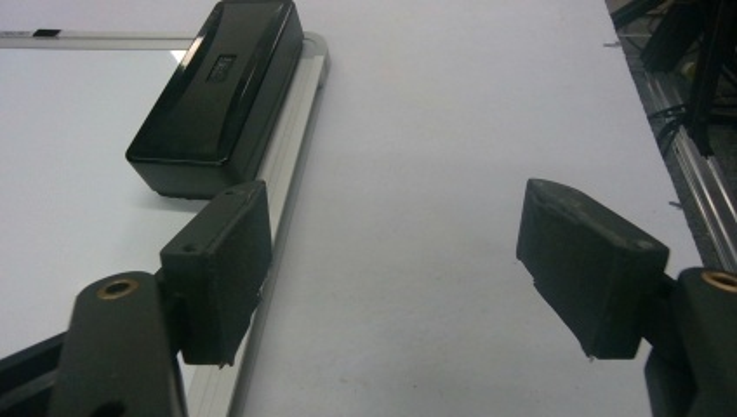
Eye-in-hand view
- How much depth separates the spot at pixel 463,383 from the eraser at 216,86, in cm? Reply in plain English.
- Close to 4.5 cm.
- How much depth separates the spot at pixel 272,112 from the spot at pixel 164,46, in cm? Reply in plain English.
- Close to 5.7 cm.
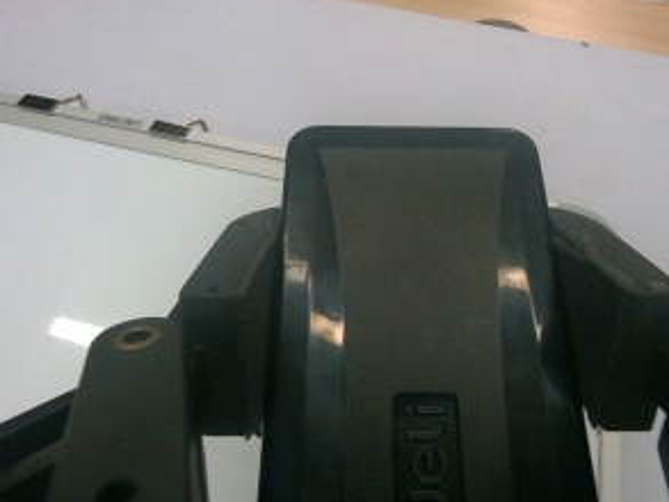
- How much depth separates the spot at pixel 320,213 from the spot at pixel 53,227, in cm? Reply in plain English.
- Close to 12.9 cm.
